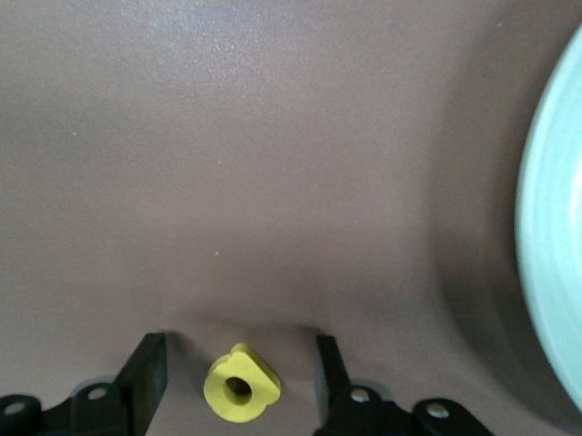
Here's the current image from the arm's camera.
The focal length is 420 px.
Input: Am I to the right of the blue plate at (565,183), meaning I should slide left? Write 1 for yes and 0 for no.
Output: 0
